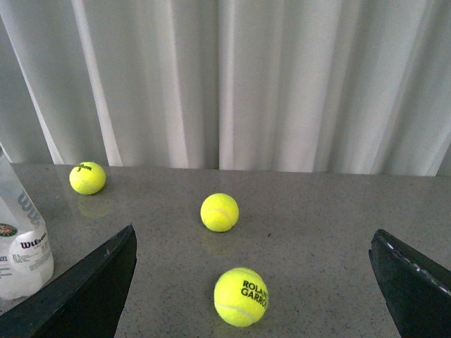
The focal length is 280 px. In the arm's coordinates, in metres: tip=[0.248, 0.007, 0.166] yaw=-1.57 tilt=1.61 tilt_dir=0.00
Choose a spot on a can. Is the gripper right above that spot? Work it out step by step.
Can: at (21, 246)
Where the gripper would land: below the image
Gap right in the image ≈ -0.265 m
Gap up in the image ≈ 0.181 m
Image right, in the arm's axes = (cos(yaw), sin(yaw)) = (cos(-1.57), sin(-1.57)) = (0.001, -1.000)
Image up, in the arm's axes = (-sin(yaw), cos(yaw)) = (1.000, 0.001)
Move = gap right × image right + gap up × image up = -0.265 × (0.001, -1.000) + 0.181 × (1.000, 0.001) = (0.181, 0.265) m
Goal = tip + move = (0.248, 0.007) + (0.181, 0.265) = (0.429, 0.272) m
Distance to move = √(0.181² + 0.265²) = 0.321 m
Lined up (within 0.02 m)? 0.321 ≥ 0.02, so no
